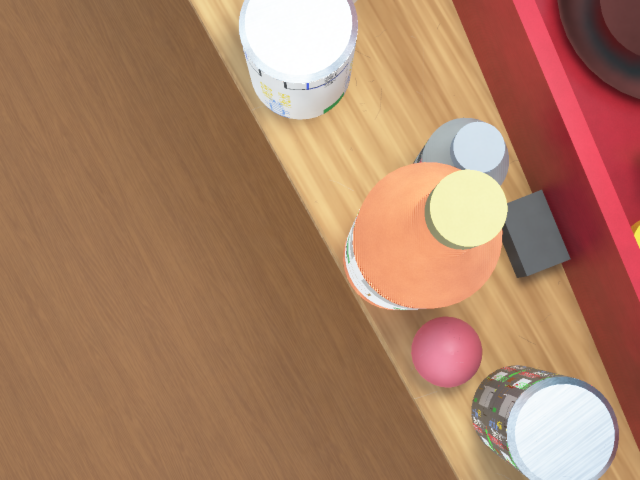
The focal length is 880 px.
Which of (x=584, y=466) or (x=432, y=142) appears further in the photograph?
(x=432, y=142)

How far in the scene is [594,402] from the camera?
1.676 ft

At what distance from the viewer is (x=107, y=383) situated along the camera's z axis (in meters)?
1.37

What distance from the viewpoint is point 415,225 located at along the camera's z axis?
0.39 m

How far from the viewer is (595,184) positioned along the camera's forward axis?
52.4cm

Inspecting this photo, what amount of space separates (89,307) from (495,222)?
3.727 ft

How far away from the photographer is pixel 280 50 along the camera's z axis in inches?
21.22

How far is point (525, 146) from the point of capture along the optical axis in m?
0.62

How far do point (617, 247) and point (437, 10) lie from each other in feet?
0.78

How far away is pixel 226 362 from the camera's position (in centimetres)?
137.8

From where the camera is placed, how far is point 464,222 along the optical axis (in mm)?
339

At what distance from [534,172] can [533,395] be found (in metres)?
0.18

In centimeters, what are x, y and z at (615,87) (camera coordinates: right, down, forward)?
(21.3, -11.0, 63.1)

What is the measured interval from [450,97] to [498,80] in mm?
42

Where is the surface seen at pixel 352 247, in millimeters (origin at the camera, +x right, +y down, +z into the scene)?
(18, 4, 493)

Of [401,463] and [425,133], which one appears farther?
[401,463]

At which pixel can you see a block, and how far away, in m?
[532,236], 0.611 m

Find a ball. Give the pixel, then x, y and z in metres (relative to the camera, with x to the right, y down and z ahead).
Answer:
(446,351), at (0.084, 0.074, 0.585)

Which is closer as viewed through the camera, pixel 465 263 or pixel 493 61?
pixel 465 263
